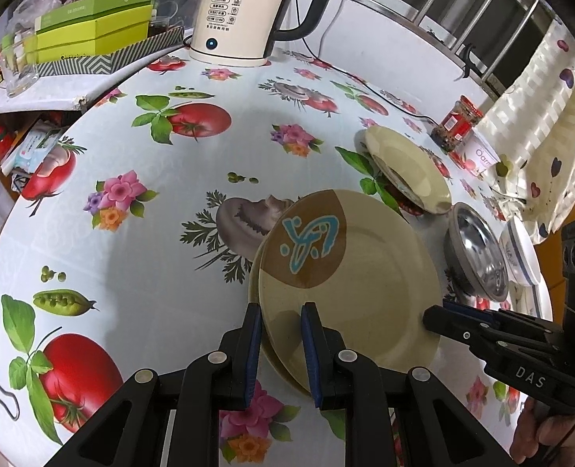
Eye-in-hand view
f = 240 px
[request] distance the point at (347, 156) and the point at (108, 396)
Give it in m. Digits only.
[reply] 0.304
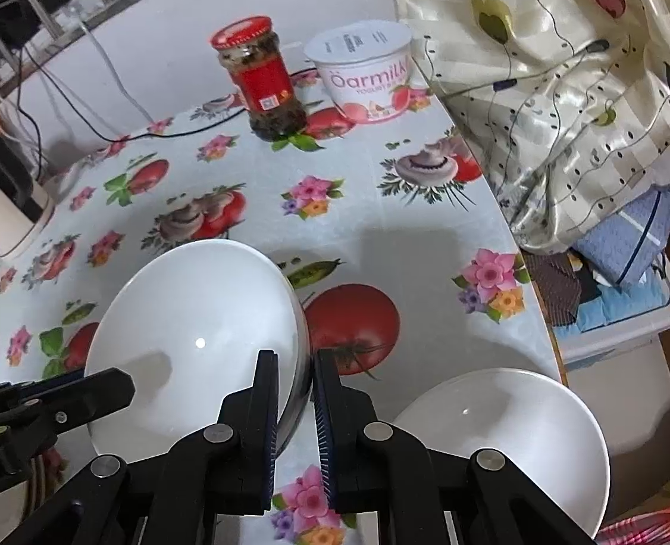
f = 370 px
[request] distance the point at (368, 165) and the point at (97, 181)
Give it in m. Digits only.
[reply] 0.421
